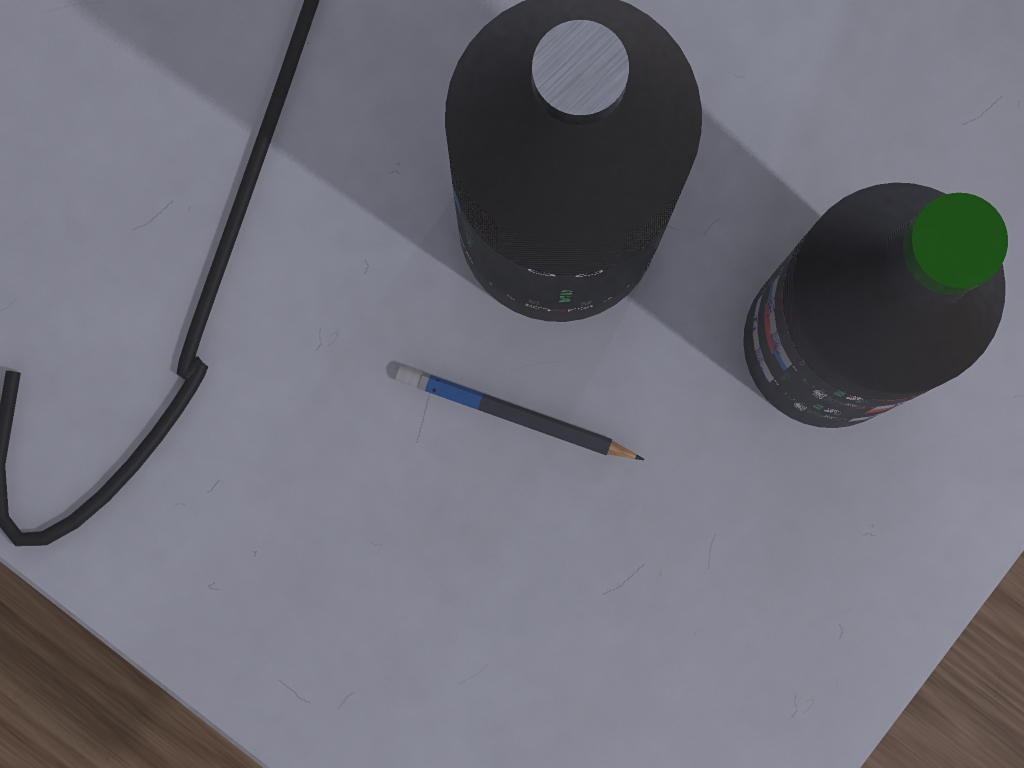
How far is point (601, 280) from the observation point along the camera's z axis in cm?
92.8

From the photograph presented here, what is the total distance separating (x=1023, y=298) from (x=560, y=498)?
0.723 ft

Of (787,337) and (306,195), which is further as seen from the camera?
(306,195)

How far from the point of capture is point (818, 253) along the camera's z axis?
853mm

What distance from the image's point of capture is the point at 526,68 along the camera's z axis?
0.77m

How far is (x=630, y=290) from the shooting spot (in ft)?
3.42

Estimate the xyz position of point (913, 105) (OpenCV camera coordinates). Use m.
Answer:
(0.177, -0.122, 1.059)

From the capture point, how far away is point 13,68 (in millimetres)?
1060

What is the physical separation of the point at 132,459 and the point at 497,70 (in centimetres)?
32.2

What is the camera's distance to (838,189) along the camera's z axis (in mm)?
1056

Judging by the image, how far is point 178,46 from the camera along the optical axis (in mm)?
1061

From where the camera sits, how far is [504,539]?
3.419ft

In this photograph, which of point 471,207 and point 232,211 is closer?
point 471,207

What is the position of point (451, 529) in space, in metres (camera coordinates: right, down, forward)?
(-0.026, 0.063, 1.042)

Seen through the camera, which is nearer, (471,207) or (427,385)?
(471,207)

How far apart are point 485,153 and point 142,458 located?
0.987ft

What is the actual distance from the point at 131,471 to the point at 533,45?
34.3 cm
